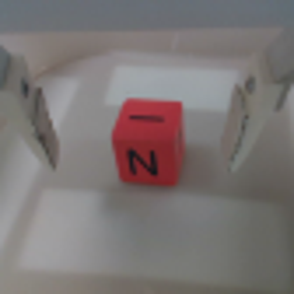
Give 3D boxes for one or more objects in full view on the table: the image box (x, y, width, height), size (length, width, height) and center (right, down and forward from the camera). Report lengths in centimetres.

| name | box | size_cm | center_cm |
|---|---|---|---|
| red letter cube | [112, 98, 74, 88] | [3.6, 3.5, 3.8] | [0.3, -0.1, 21.3] |

